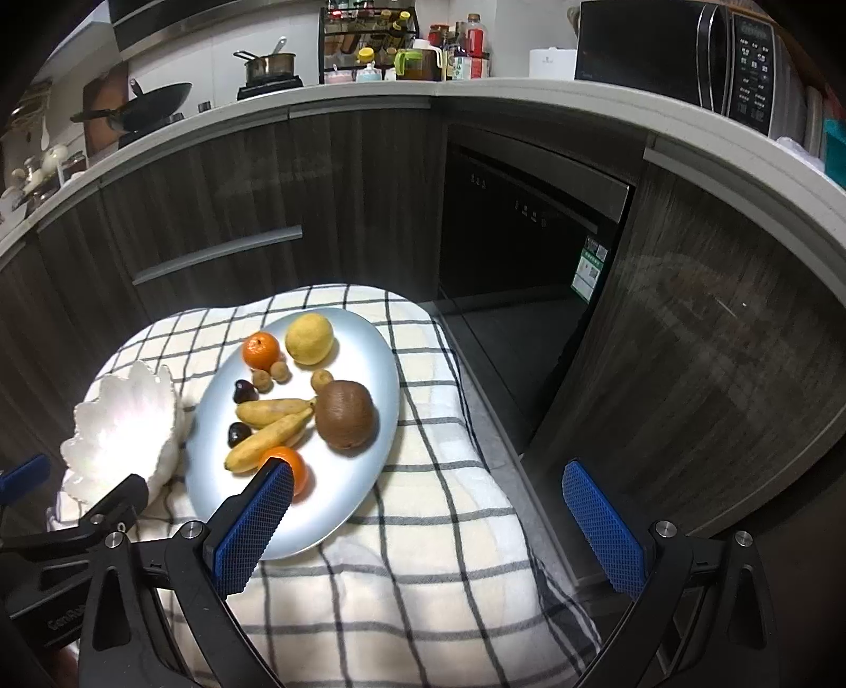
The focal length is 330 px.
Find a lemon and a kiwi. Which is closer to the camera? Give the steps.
Lemon: pixel (310, 337), depth ≈ 34.2 cm
Kiwi: pixel (345, 414), depth ≈ 27.4 cm
Depths: 27.4 < 34.2
Closer to the camera: kiwi
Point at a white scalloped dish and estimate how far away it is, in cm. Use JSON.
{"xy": [151, 416], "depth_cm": 29.5}
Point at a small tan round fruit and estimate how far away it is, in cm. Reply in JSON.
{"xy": [318, 376], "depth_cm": 33.0}
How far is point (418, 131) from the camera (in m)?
0.695
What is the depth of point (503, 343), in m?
0.709
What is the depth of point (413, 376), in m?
0.373
